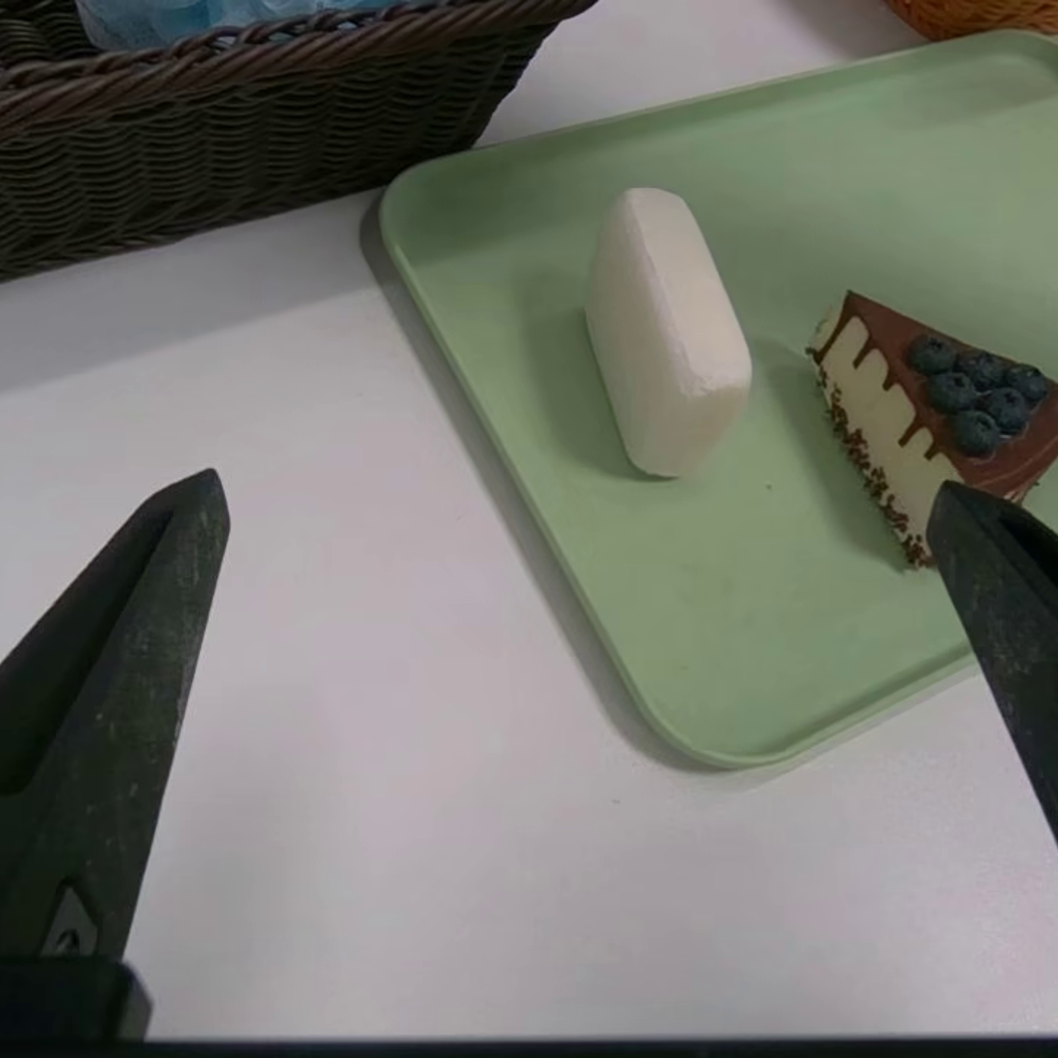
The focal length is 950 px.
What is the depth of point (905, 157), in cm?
43.8
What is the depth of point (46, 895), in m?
0.071
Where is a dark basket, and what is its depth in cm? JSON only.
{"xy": [9, 152], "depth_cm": 28.0}
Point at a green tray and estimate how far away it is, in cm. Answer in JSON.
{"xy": [944, 178], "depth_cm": 43.5}
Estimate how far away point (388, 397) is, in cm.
34.4
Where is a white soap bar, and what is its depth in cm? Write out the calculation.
Position in the image: (661, 321)
Edge pixels: (620, 198), (705, 455)
Apparent size = sqrt((705 - 620)^2 + (455 - 198)^2) = 271 px
Real size: about 9.1 cm
Depth = focal length * real size / apparent size = 950 * 9.1 / 271 = 31.9 cm
